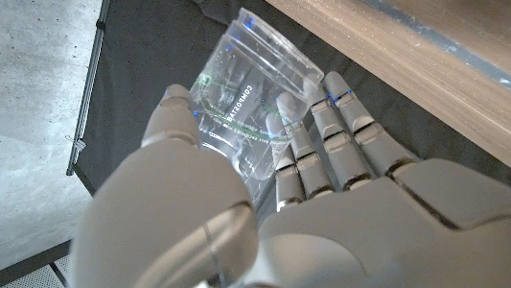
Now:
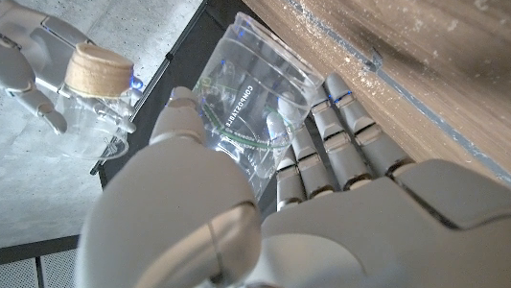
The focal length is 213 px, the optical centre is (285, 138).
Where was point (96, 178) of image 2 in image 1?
[75, 178]
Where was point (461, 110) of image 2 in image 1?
out of view
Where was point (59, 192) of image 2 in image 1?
[44, 201]
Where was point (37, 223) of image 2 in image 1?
[36, 234]
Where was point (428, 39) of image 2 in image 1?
out of view
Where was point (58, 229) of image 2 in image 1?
[62, 234]
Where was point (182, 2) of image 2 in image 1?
out of view
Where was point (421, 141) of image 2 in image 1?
[372, 42]
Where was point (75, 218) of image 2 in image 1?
[73, 220]
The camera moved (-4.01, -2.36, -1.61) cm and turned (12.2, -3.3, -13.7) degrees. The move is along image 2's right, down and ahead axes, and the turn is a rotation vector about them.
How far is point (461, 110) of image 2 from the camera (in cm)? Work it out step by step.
Match in image 1: out of view, so can't triangulate
Depth ≈ 14.6 cm
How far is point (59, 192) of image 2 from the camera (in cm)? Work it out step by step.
Match in image 1: (44, 201)
Lens distortion: small, but non-square pixels can throw off triangulation
Depth ≈ 104.7 cm
